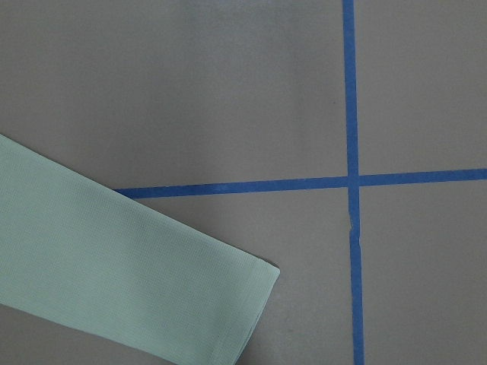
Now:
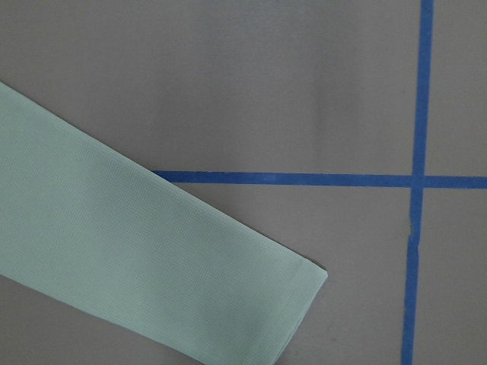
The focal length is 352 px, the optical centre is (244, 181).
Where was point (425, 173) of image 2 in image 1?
[359, 173]
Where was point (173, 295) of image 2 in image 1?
[141, 301]
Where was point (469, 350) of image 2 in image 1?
[413, 330]
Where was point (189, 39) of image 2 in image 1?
[139, 67]
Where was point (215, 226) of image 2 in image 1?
[175, 235]
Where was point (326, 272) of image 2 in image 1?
[278, 269]
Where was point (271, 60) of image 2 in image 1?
[214, 81]
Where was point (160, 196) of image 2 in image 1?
[122, 211]
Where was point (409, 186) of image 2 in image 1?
[346, 186]
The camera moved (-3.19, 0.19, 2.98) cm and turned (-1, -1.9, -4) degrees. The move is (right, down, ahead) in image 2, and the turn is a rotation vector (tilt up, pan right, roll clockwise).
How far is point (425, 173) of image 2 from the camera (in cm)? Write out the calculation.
In image 1: (359, 173)
Lens distortion: small
With the camera's turn undone = (359, 173) rotated by (1, 1.9, 4) degrees = (373, 175)
Disparity in x = 373 - 425 = -52 px
Pixels from centre = 373 - 244 = 129 px
Depth = (focal length · move right - pixels from centre · move ahead) / disparity = (352 · (-3.19) - 129 · 2.98) / (-52) = (-1122.88 - 384.42) / (-52) = -1507.3 / (-52) = 29.0 cm
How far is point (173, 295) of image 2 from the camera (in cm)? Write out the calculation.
In image 1: (141, 301)
Lens distortion: small
With the camera's turn undone = (141, 301) rotated by (1, 1.9, 4) degrees = (146, 286)
Disparity in x = 146 - 173 = -27 px
Pixels from centre = 146 - 244 = -98 px
Depth = (focal length · move right - pixels from centre · move ahead) / disparity = (352 · (-3.19) - (-98) · 2.98) / (-27) = (-1122.88 - (-292.04)) / (-27) = -830.84 / (-27) = 30.8 cm
